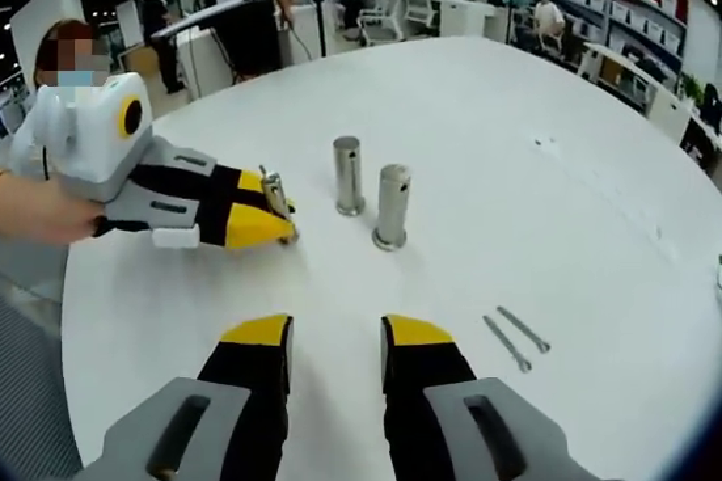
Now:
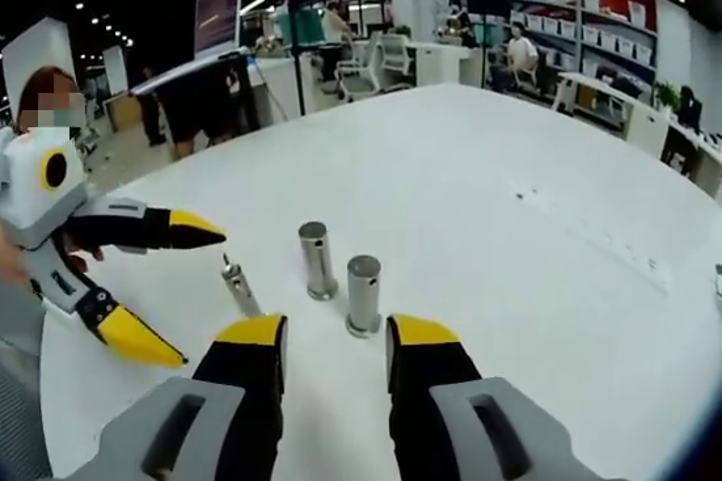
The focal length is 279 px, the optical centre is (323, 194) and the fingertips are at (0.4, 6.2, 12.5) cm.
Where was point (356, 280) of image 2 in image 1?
[387, 185]
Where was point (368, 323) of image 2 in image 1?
[395, 236]
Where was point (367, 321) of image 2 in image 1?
[393, 234]
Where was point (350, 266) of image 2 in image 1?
[382, 173]
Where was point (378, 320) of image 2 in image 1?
[403, 236]
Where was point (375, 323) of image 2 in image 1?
[401, 237]
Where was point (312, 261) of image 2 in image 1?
[344, 174]
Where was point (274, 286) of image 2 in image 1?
[304, 203]
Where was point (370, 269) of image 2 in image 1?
[401, 175]
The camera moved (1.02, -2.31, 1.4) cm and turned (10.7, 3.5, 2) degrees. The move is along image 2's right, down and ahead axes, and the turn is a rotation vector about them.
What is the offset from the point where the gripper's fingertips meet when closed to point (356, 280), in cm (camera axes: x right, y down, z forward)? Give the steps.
In image 1: (387, 185)
Lens distortion: too large to triangulate
Estimated depth ≈ 15.2 cm
Right of the camera ≈ 1.9 cm
Down from the camera ≈ 4.9 cm
Offset = (right, down, depth) − fingertips = (1.9, 4.9, 15.2) − (0.4, 6.2, 12.5) = (1.5, -1.3, 2.7) cm
Between the fingers? no
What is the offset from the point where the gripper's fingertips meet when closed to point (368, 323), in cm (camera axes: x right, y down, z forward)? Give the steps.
In image 1: (395, 236)
Lens distortion: too large to triangulate
Estimated depth ≈ 17.3 cm
Right of the camera ≈ 3.1 cm
Down from the camera ≈ 8.7 cm
Offset = (right, down, depth) − fingertips = (3.1, 8.7, 17.3) − (0.4, 6.2, 12.5) = (2.7, 2.5, 4.8) cm
Between the fingers? no
